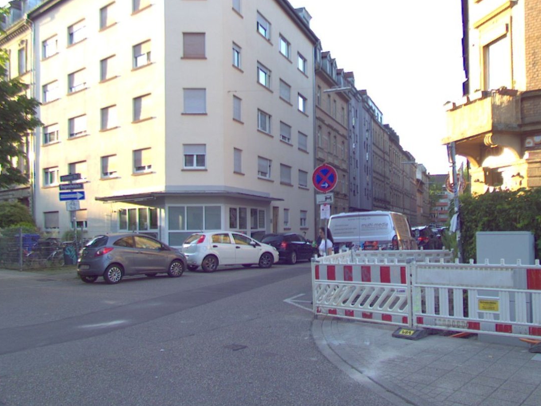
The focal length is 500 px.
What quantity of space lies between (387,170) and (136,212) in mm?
54333

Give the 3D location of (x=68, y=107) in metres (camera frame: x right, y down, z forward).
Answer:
(-12.79, -5.88, 32.43)

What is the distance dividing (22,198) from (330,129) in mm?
25378

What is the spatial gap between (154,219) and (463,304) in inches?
1004

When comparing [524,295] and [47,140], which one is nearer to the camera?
[524,295]

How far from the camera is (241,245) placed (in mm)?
19315

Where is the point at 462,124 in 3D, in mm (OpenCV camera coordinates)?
(5812, -2311, 15082)

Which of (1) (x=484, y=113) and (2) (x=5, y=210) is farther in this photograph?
(2) (x=5, y=210)

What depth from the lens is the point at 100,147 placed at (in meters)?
29.7

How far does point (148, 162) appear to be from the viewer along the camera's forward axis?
2657 centimetres

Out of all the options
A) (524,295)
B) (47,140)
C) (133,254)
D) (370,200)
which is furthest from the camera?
(370,200)

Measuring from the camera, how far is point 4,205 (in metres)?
33.1

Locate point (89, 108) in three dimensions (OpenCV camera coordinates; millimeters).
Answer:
(-10894, -5501, 30725)

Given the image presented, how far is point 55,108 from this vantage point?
33781mm

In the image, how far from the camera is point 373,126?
65.9 metres

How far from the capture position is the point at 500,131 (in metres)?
13.8

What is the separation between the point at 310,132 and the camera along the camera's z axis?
3968 cm

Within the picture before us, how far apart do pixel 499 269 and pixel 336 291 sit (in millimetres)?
2947

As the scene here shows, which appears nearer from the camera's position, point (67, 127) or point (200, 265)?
point (200, 265)

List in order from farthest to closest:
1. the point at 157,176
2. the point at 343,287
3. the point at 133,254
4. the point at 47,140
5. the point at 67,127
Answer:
the point at 47,140 → the point at 67,127 → the point at 157,176 → the point at 133,254 → the point at 343,287

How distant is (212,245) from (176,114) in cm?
949

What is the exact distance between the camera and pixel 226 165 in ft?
84.8

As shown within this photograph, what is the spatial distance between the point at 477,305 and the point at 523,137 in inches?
317
